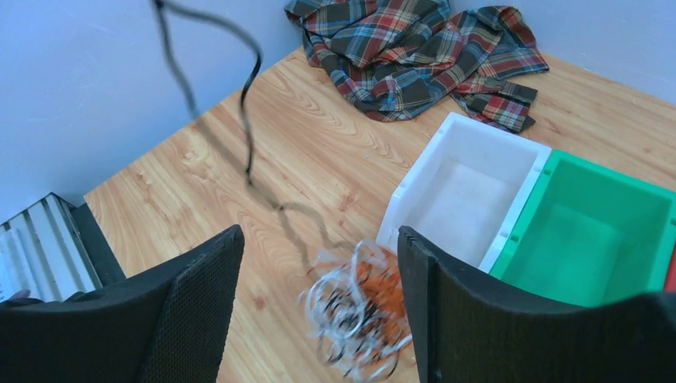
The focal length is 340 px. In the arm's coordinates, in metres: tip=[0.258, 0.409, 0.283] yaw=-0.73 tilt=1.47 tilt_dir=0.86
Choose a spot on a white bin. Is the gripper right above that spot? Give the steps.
White bin: at (461, 195)
Spot straight below the gripper: (363, 343)
Gap right in the picture ~ 0.135 m
Gap up in the picture ~ 0.177 m
Picture right, in the arm's axes = (cos(yaw), sin(yaw)) = (cos(-0.73), sin(-0.73)) = (0.745, -0.667)
Picture up, in the arm's axes = (-sin(yaw), cos(yaw)) = (0.667, 0.745)
Move = gap right * picture right + gap up * picture up = 0.135 * (0.745, -0.667) + 0.177 * (0.667, 0.745) = (0.219, 0.042) m
New position = tip + move = (0.258, 0.409) + (0.219, 0.042) = (0.477, 0.451) m
Distance to move = sqrt(0.219**2 + 0.042**2) = 0.223 m
Lined up (within 0.02 m)? 0.223 >= 0.02, so no
